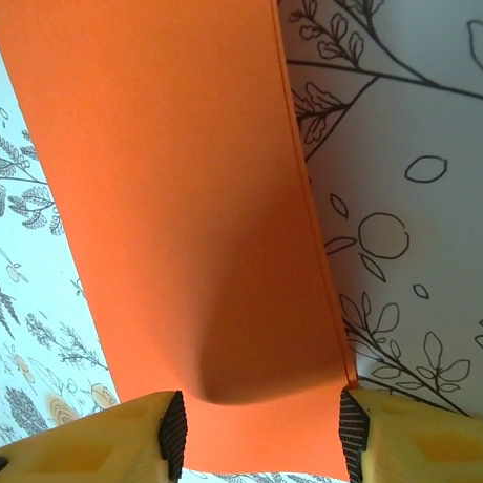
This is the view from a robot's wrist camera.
- For the next grasp on the orange paper at pixel (155, 102), shift left or shift right?
(A) left
(B) right
- A
- Please report the distance between the lens and the orange paper at pixel (155, 102).
(A) 3.3 inches
(B) 7.2 inches
(C) 1.6 inches
- A
- According to the camera on the gripper, do we move up or down to point at the orange paper at pixel (155, 102)?
(A) up
(B) down
- A
